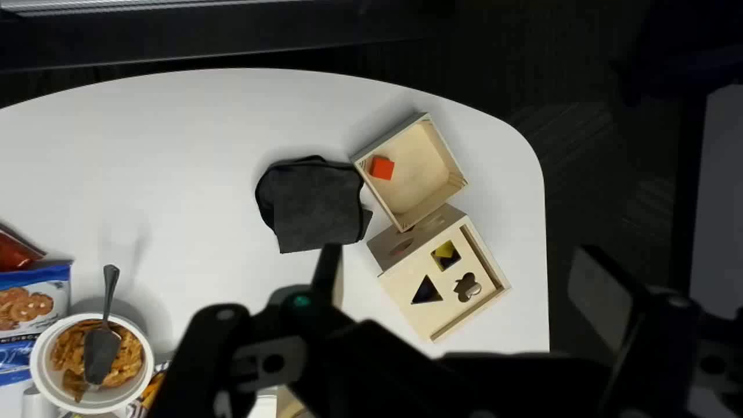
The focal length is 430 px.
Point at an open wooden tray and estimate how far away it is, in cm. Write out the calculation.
Location: (420, 169)
Endpoints: (386, 134), (437, 209)
Apparent size = sqrt((437 - 386)^2 + (209 - 134)^2) = 91 px
Real size ≈ 13.9 cm
Distance = focal length * real size / apparent size = 430 * 13.9 / 91 = 65.7 cm
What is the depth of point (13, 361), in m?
0.58
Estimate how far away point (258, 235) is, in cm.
66.7
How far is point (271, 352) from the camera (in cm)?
11.2
